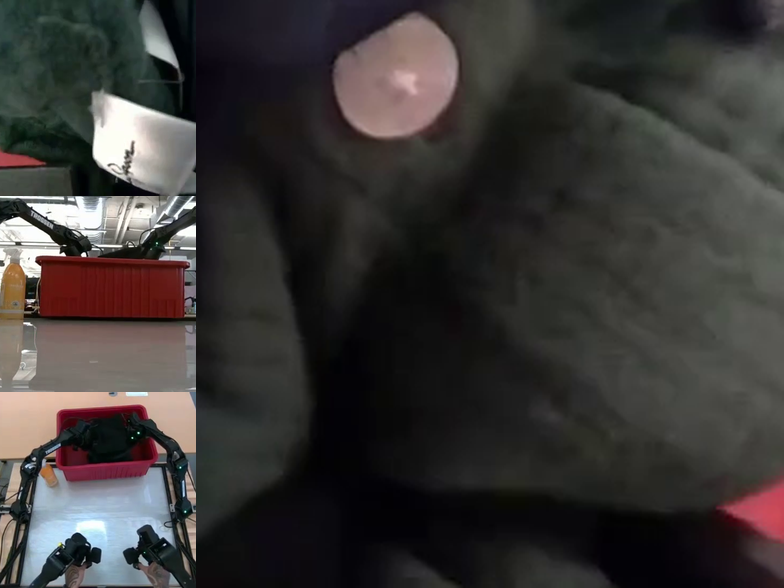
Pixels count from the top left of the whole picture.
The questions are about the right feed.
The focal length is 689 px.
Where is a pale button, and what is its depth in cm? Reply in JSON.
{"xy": [394, 73], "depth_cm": 7.9}
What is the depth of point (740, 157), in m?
0.068
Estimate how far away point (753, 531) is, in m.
0.073
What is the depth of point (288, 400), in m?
0.084
